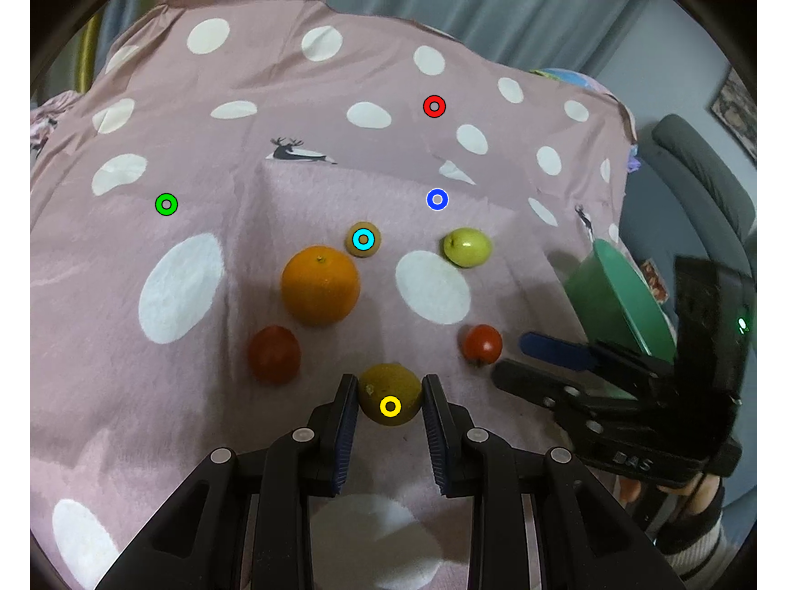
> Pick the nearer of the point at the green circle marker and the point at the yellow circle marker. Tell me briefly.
Should be the point at the yellow circle marker.
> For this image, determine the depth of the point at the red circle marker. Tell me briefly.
396 millimeters from the camera.
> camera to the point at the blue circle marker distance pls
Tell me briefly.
Somewhere near 250 millimeters.
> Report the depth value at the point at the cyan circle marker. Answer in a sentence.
That's 197 millimeters.
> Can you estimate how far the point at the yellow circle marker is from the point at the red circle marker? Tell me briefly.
Somewhere around 499 millimeters.
